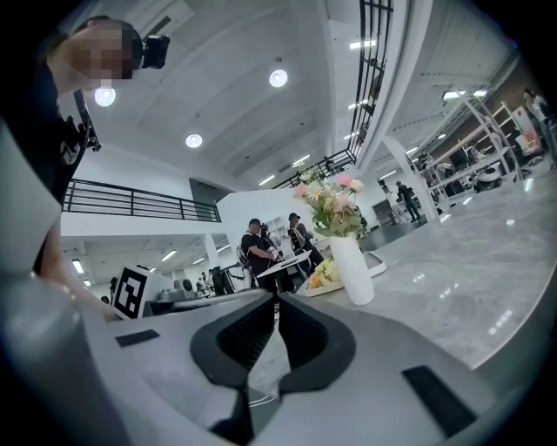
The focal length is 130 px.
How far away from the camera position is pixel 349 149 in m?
4.495

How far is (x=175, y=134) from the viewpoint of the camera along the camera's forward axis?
9.484 ft

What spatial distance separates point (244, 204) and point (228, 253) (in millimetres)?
1980

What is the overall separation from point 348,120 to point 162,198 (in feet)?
22.878

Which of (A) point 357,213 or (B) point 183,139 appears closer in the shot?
(A) point 357,213

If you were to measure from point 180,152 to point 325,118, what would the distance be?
544.9cm

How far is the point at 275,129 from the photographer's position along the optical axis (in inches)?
171.47

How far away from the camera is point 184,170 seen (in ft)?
13.295

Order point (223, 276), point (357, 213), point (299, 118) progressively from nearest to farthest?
1. point (357, 213)
2. point (223, 276)
3. point (299, 118)

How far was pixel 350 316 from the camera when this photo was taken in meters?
0.064

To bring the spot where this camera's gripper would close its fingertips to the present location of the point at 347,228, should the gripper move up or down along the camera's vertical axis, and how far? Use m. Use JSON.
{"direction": "up", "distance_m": 0.051}

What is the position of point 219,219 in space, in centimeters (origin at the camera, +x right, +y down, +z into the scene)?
(-231.9, -34.6, 486.4)

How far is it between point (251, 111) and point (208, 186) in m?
3.413

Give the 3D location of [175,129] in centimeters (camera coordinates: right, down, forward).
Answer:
(-309.4, -293.8, 275.7)

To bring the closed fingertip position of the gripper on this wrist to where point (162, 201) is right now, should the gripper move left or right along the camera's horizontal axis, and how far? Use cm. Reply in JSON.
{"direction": "left", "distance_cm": 343.2}

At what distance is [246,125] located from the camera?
3.794 metres

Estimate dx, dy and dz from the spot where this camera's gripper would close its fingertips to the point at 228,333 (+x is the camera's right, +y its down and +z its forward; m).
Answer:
(-0.021, 0.004, -0.049)

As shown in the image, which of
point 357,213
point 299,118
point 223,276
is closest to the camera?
point 357,213

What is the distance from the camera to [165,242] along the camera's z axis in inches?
130.70

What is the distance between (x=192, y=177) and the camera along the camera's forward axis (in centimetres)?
439.7

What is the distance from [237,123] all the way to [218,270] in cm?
456.3

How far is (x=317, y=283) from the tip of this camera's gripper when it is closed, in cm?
39.1

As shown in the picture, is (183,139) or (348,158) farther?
(348,158)

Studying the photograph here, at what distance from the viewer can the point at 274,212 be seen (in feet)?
12.699

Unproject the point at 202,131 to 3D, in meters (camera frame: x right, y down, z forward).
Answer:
(-2.468, -3.110, 3.308)

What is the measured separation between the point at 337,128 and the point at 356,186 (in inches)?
236.61

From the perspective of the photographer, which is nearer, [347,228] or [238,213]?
[347,228]
